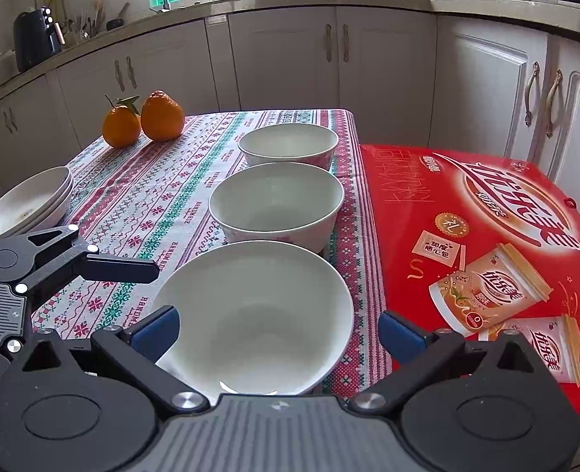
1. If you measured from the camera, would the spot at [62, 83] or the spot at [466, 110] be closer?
the spot at [466, 110]
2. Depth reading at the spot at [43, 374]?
about 2.0 in
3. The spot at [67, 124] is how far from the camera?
about 44.5 in
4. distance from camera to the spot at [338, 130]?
about 18.8 in
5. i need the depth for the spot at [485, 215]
about 12.2 in
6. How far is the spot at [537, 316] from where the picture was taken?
about 8.0 in
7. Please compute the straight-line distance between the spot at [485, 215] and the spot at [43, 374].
about 15.4 in
